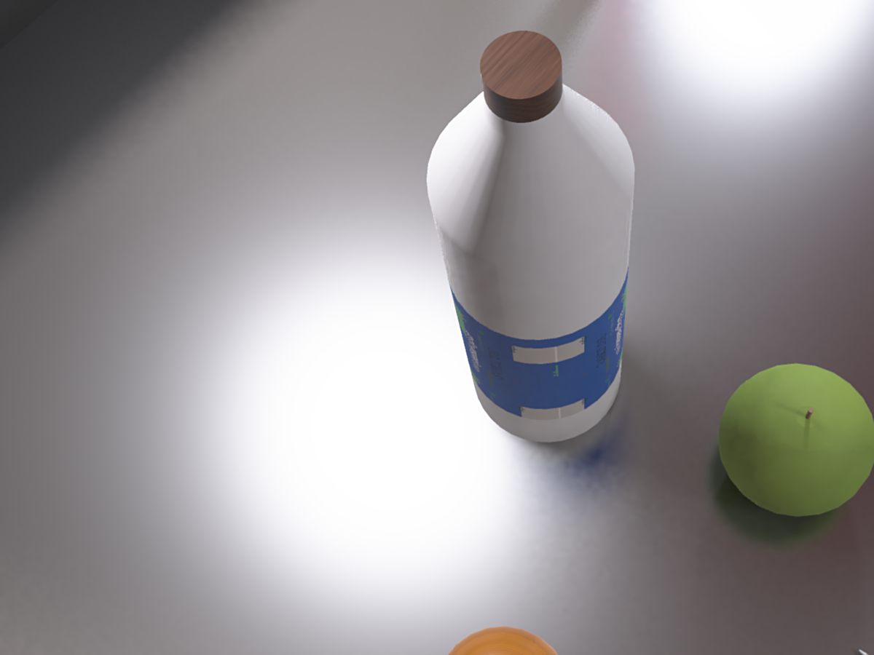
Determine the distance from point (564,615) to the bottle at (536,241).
roughly 266 millimetres
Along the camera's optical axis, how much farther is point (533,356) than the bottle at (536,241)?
Just about 98 millimetres.
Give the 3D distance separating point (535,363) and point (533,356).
Around 10 millimetres.
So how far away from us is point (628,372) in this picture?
About 724 millimetres from the camera.
